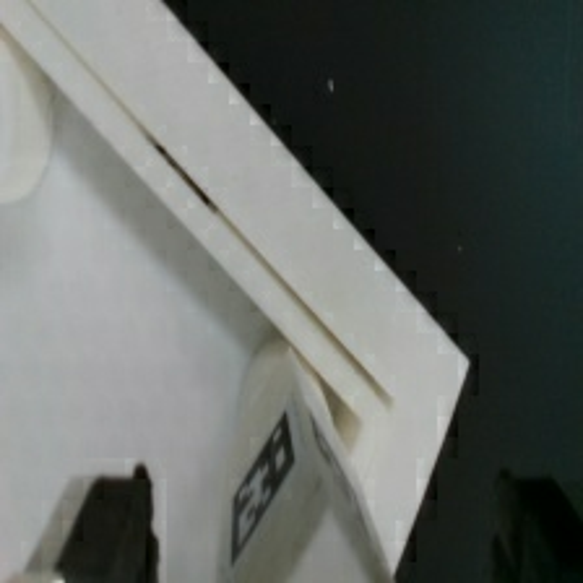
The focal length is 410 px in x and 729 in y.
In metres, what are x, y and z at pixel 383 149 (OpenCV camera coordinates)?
(0.034, -0.030, 0.160)

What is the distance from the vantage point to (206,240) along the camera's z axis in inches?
4.98

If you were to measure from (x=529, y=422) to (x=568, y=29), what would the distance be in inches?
3.66

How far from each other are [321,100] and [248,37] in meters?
0.030

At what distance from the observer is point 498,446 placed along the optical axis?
0.584 feet

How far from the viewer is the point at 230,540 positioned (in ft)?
0.323

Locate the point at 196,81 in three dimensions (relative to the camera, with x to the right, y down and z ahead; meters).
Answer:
(-0.029, -0.034, 0.122)

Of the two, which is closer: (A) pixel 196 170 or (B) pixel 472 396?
(A) pixel 196 170

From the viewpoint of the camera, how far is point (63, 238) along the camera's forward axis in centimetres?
14.6

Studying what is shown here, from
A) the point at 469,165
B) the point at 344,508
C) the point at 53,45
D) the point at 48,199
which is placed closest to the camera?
the point at 344,508

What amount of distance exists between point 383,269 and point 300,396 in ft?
0.138

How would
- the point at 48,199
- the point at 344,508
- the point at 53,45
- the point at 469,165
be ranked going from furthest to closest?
the point at 469,165
the point at 48,199
the point at 53,45
the point at 344,508

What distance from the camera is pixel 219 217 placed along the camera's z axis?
12.7 centimetres

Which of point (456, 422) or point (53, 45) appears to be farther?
point (456, 422)

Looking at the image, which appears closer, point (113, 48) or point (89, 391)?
point (113, 48)

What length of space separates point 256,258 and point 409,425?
0.061 metres

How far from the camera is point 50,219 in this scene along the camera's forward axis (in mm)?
145

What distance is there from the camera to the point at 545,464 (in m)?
0.182

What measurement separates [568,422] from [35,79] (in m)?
0.220

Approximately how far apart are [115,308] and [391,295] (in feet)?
0.323

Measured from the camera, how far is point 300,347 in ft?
0.440

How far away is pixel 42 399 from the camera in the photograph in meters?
0.150

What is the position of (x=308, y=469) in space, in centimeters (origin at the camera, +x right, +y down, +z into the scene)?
(0.3, 2.2, 8.6)
